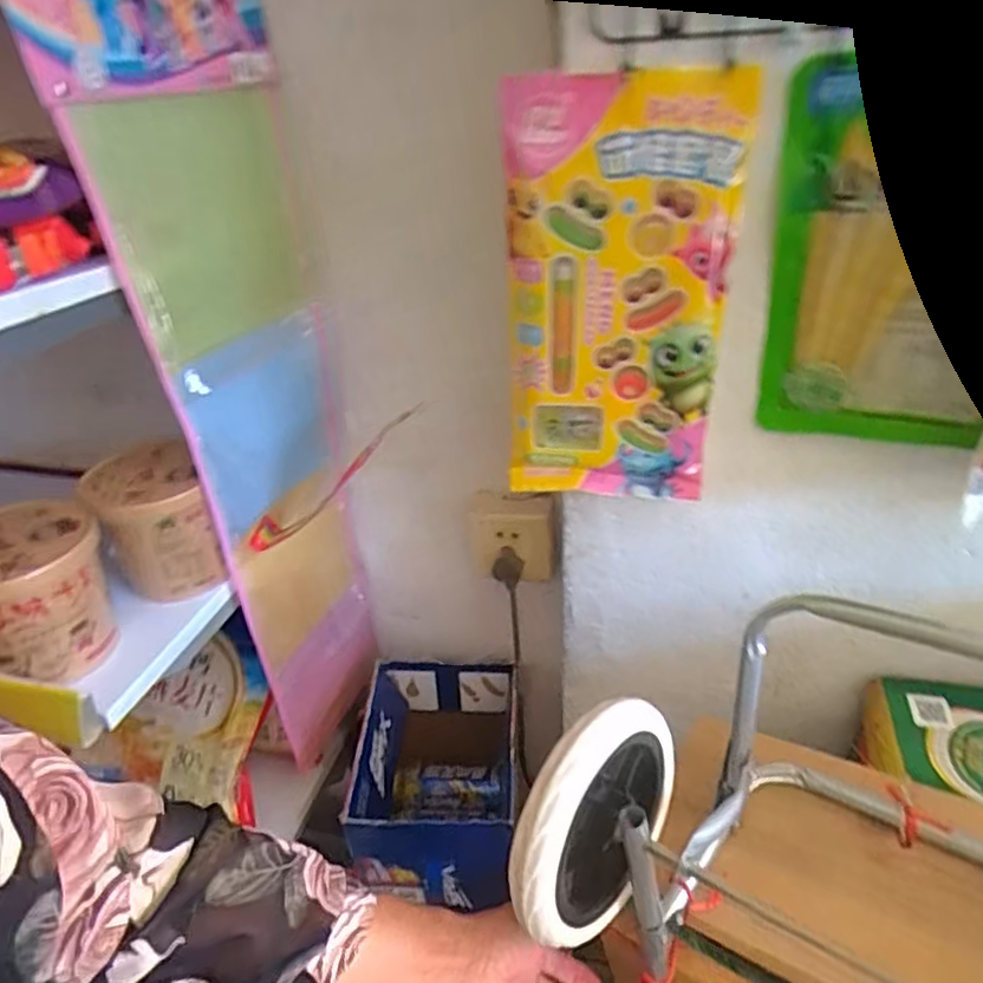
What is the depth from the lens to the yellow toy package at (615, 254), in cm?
47.7
